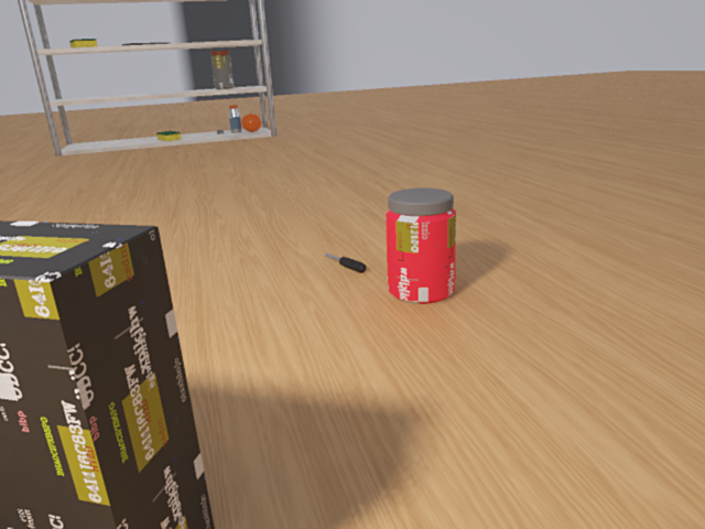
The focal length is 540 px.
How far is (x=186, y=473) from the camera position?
0.270m

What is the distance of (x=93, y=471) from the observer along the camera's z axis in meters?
0.212

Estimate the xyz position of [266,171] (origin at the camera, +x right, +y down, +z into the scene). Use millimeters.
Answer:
(-224, -241, 1399)

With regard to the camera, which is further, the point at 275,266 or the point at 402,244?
the point at 275,266

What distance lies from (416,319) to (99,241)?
398 millimetres

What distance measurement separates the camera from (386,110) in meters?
2.793

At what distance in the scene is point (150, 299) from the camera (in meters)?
0.235

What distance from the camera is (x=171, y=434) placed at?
0.838 ft

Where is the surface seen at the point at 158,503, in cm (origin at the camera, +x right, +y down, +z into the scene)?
(-8.9, 10.9, 24.8)

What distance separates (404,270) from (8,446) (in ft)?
1.397

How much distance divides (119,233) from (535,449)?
30.5cm

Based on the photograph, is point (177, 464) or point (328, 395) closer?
point (177, 464)

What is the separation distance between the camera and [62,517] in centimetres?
22.8

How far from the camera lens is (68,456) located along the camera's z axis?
212 millimetres

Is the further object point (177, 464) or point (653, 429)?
point (653, 429)

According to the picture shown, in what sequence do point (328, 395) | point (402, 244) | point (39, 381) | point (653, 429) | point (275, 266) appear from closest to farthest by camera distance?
point (39, 381) < point (653, 429) < point (328, 395) < point (402, 244) < point (275, 266)

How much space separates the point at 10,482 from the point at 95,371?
7.4 cm

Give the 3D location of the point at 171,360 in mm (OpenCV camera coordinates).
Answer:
(-85, 45, 253)

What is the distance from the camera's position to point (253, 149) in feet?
5.810

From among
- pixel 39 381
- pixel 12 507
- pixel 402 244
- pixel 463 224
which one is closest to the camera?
pixel 39 381

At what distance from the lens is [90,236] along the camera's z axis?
227 millimetres

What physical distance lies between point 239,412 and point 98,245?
25.3 cm

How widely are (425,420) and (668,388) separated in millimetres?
200
